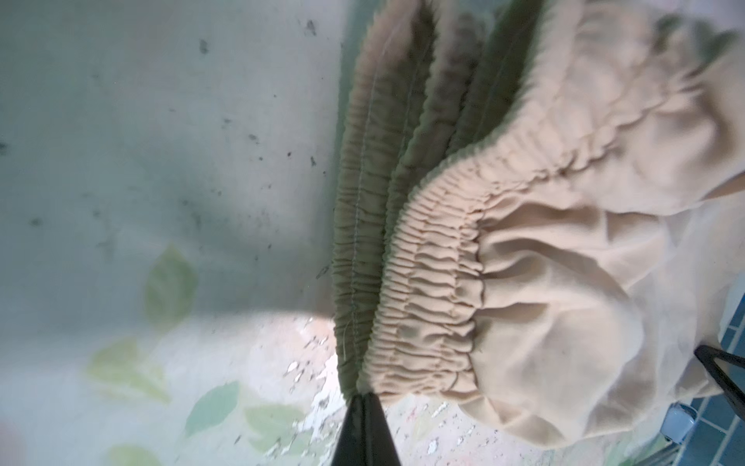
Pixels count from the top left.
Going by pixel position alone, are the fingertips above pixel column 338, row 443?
Yes.
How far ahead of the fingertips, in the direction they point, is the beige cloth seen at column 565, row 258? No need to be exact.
Around 3 cm to go.
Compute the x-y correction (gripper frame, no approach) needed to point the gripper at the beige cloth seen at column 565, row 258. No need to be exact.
Shift 8 cm to the right and 4 cm up.
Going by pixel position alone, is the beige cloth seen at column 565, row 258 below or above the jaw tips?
The beige cloth seen at column 565, row 258 appears above the jaw tips in the shot.
